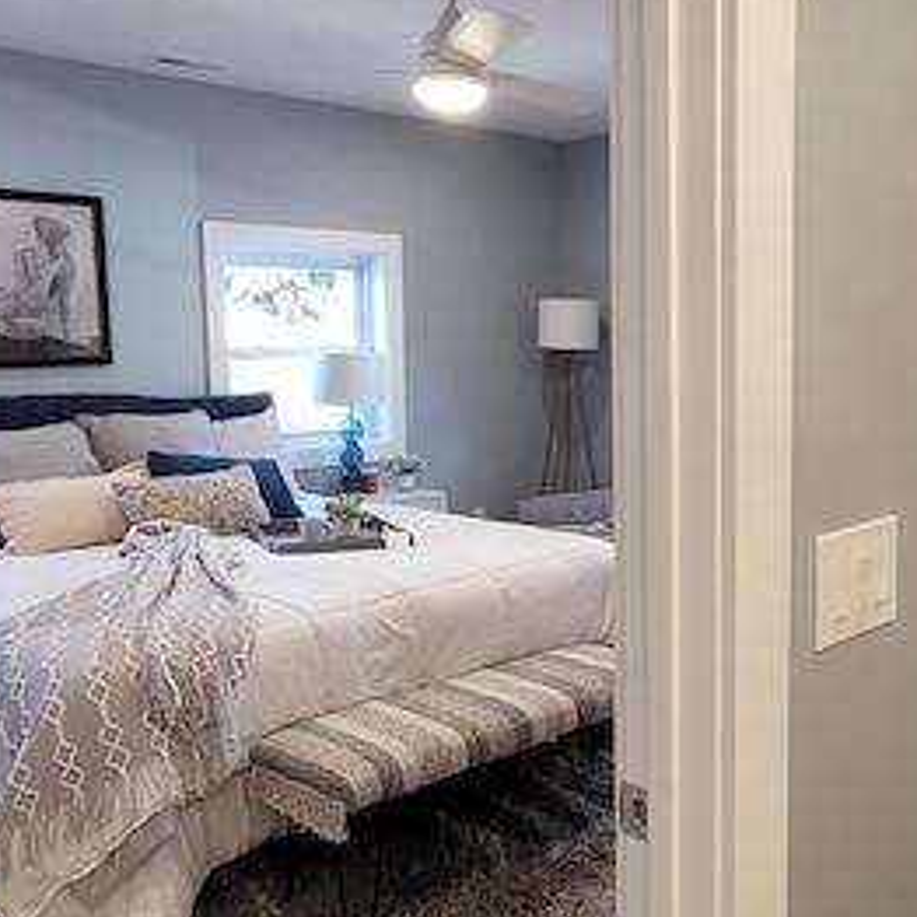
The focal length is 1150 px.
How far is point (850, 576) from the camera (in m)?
1.21
